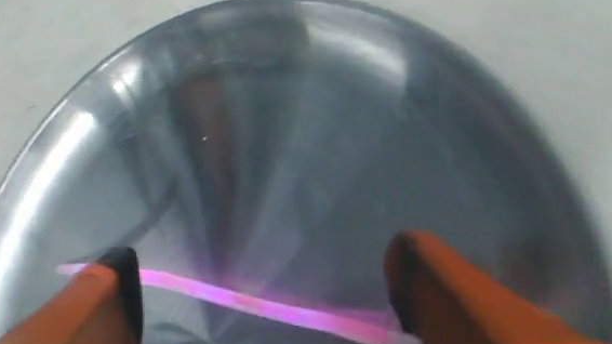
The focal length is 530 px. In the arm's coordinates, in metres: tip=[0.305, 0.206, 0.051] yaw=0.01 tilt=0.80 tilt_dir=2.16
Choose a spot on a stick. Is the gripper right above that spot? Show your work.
Stick: at (277, 307)
Going straight down, the gripper lands at: (345, 289)
Gap right in the image ≈ -0.022 m
Gap up in the image ≈ -0.006 m
Image right, in the arm's axes = (cos(yaw), sin(yaw)) = (cos(0.01), sin(0.01)) = (1.000, 0.010)
Image up, in the arm's axes = (-sin(yaw), cos(yaw)) = (-0.010, 1.000)
Move = gap right * image right + gap up * image up = -0.022 * (1.000, 0.010) + (-0.006) * (-0.010, 1.000) = (-0.022, -0.006) m
New position = tip + move = (0.305, 0.206) + (-0.022, -0.006) = (0.283, 0.200) m
Distance to move = sqrt((-0.022)^2 + (-0.006)^2) = 0.023 m
Lined up (within 0.02 m)? 0.023 >= 0.02, so no
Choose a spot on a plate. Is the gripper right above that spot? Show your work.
Plate: at (353, 95)
Going straight down, the gripper lands at: (345, 289)
Gap right in the image ≈ 0.006 m
Gap up in the image ≈ 0.061 m
Image right, in the arm's axes = (cos(yaw), sin(yaw)) = (cos(0.01), sin(0.01)) = (1.000, 0.010)
Image up, in the arm's axes = (-sin(yaw), cos(yaw)) = (-0.010, 1.000)
Move = gap right * image right + gap up * image up = 0.006 * (1.000, 0.010) + 0.061 * (-0.010, 1.000) = (0.005, 0.061) m
New position = tip + move = (0.305, 0.206) + (0.005, 0.061) = (0.310, 0.267) m
Distance to move = sqrt(0.005^2 + 0.061^2) = 0.061 m
Lined up (within 0.02 m)? 0.061 >= 0.02, so no
